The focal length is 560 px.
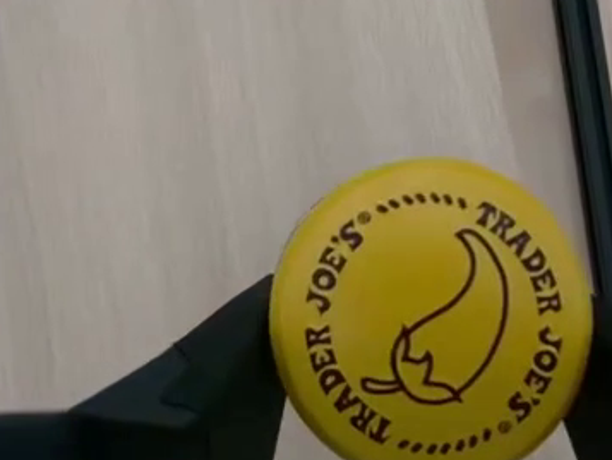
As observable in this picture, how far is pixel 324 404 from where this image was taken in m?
0.080

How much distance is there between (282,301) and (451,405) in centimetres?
2.8

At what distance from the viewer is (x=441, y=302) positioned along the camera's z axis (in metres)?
0.078

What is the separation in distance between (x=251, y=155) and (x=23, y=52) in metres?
0.090

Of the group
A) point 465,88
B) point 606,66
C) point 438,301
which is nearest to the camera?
point 438,301

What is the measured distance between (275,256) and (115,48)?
0.093 metres

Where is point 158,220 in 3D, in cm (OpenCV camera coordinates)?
(-5.0, -0.3, 19.8)

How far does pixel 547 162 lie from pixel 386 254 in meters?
0.279

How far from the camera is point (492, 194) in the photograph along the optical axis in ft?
0.262

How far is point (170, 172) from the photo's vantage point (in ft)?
0.652

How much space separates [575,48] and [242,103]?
0.225 m

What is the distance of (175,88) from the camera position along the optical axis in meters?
0.200

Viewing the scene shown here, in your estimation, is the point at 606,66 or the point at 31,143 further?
the point at 606,66

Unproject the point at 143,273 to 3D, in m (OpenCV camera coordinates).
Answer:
(-0.055, 0.015, 0.198)

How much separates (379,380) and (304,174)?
0.403 feet

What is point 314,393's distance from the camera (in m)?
0.081

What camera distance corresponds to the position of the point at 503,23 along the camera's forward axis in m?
0.328

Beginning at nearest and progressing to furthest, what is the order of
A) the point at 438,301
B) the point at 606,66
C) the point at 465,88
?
the point at 438,301 → the point at 465,88 → the point at 606,66

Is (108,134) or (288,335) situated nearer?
(288,335)

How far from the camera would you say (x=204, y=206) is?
19.7 centimetres

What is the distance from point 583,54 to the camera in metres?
0.314

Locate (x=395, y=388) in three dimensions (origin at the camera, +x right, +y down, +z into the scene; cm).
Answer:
(1.3, 2.2, 7.8)

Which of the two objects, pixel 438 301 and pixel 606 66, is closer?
pixel 438 301
